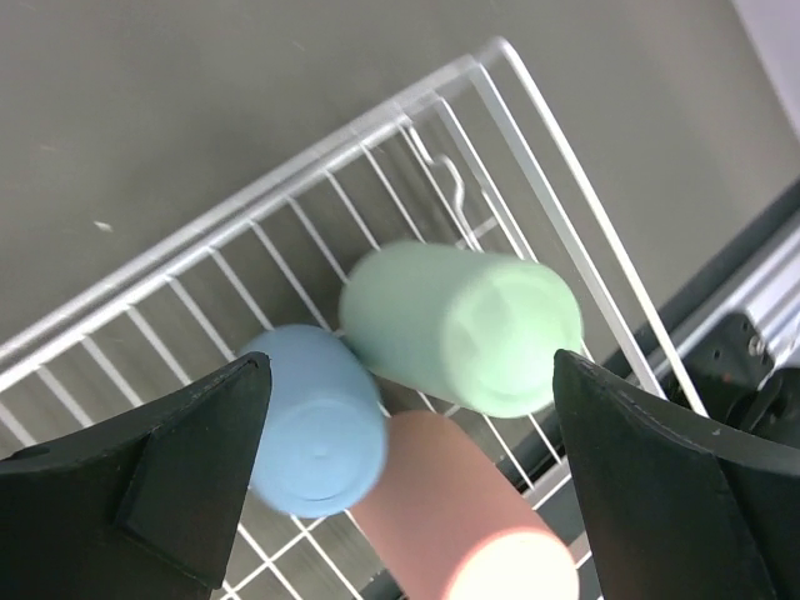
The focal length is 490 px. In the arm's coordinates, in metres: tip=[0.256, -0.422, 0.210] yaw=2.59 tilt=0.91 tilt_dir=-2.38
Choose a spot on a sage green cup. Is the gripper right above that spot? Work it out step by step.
Sage green cup: pixel (463, 325)
Going straight down, the gripper lands at: (341, 335)
Offset right in the image ~ 0.025 m
Offset up in the image ~ 0.009 m
Image right, in the arm's axes = (cos(yaw), sin(yaw)) = (cos(2.59), sin(2.59)) = (-0.852, 0.524)
Image up, in the arm's axes = (-sin(yaw), cos(yaw)) = (-0.524, -0.852)
Move = offset right * image right + offset up * image up = 0.025 * (-0.852, 0.524) + 0.009 * (-0.524, -0.852) = (-0.026, 0.005) m
New position = tip + move = (0.256, -0.422) + (-0.026, 0.005) = (0.230, -0.417) m
Length of the move = sqrt((-0.026)**2 + 0.005**2) = 0.026 m
Lined up (within 0.02 m)? 0.026 >= 0.02, so no
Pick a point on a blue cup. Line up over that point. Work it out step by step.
Blue cup: pixel (320, 459)
Going straight down, the gripper lands at: (341, 335)
Offset right in the image ~ -0.023 m
Offset up in the image ~ -0.041 m
Image right, in the arm's axes = (cos(yaw), sin(yaw)) = (cos(2.59), sin(2.59)) = (-0.852, 0.524)
Image up, in the arm's axes = (-sin(yaw), cos(yaw)) = (-0.524, -0.852)
Move = offset right * image right + offset up * image up = -0.023 * (-0.852, 0.524) + (-0.041) * (-0.524, -0.852) = (0.041, 0.023) m
New position = tip + move = (0.256, -0.422) + (0.041, 0.023) = (0.297, -0.399) m
Length of the move = sqrt(0.041**2 + 0.023**2) = 0.047 m
Already lined up (within 0.02 m)? 0.047 >= 0.02, so no
